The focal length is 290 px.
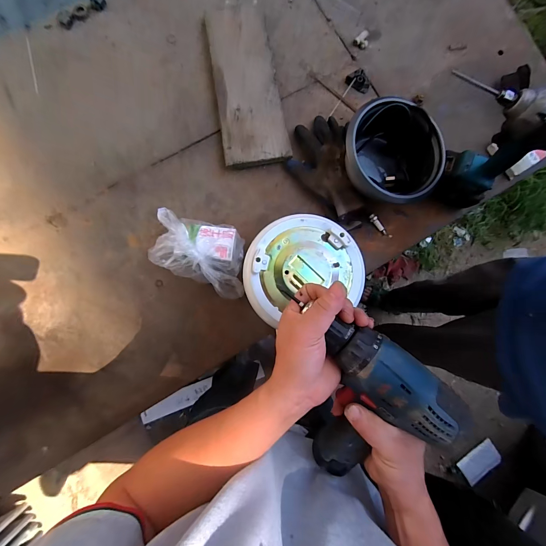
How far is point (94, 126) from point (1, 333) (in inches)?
17.04

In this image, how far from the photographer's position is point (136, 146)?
57.8 centimetres

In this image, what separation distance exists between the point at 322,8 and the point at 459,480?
6.219 feet

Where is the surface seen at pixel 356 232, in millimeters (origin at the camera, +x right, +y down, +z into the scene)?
(174, -84, 594)

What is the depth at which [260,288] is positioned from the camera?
1.365 ft

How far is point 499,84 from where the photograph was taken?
0.655 meters

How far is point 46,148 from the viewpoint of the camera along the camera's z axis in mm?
561

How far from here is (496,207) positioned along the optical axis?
1.476 metres

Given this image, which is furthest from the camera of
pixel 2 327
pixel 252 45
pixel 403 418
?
pixel 252 45

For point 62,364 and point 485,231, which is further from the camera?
point 485,231

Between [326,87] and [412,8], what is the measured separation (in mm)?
320

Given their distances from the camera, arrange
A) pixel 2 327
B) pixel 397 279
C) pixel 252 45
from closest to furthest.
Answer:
1. pixel 2 327
2. pixel 252 45
3. pixel 397 279

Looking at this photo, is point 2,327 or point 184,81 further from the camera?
point 184,81

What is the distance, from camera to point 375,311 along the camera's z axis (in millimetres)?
1406

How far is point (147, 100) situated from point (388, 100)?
48.2 cm

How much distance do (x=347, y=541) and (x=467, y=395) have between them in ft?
4.902

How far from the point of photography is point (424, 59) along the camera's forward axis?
24.95 inches

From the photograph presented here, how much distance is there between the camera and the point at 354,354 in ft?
0.893

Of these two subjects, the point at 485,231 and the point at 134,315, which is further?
the point at 485,231

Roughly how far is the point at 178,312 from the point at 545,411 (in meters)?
0.708

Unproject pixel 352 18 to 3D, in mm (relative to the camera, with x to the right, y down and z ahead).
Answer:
(181, -579, 648)

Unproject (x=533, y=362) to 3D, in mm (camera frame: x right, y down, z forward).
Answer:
(499, 171, 547)

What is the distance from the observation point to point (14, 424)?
1.712 ft
